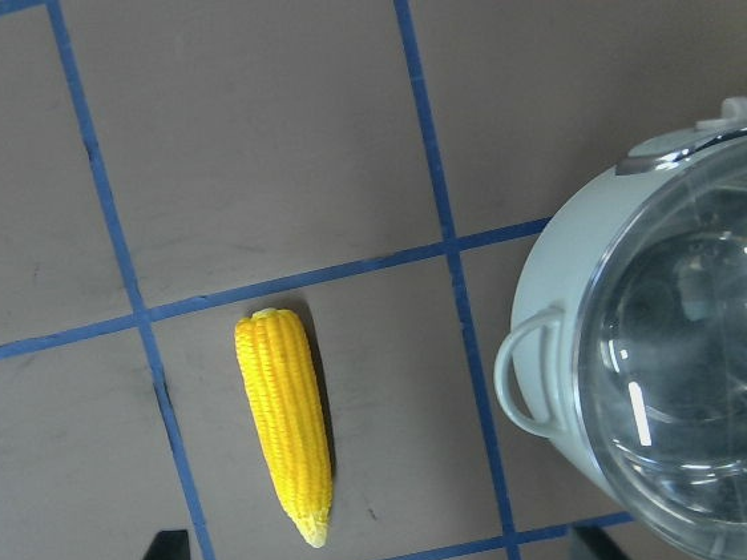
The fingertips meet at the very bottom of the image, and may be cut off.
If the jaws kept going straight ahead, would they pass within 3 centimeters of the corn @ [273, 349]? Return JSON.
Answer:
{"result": false}
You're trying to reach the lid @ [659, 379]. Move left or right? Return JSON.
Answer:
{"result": "right"}
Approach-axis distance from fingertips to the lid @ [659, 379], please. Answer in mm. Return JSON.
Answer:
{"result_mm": 261}
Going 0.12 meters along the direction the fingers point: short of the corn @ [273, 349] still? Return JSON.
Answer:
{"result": true}
